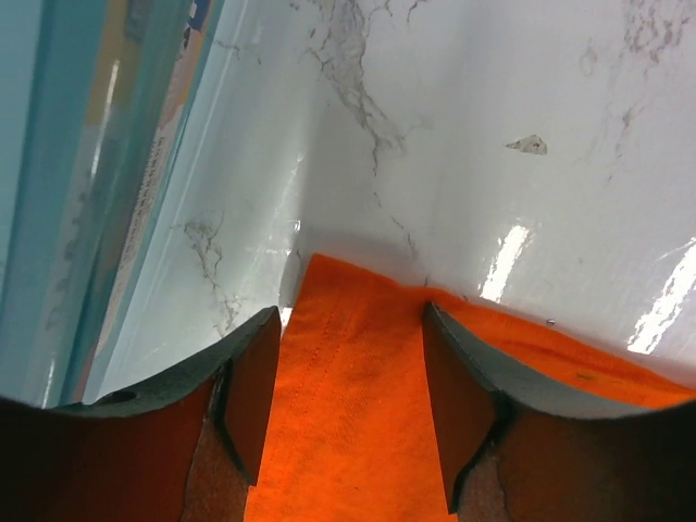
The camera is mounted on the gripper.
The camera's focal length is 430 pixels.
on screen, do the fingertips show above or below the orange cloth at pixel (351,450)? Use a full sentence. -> In the frame, the fingertips are above the orange cloth at pixel (351,450).
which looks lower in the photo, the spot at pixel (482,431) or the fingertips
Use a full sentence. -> The spot at pixel (482,431) is lower in the photo.
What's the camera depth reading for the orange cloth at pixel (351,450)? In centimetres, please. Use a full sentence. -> From the lens, the orange cloth is about 18.1 centimetres away.
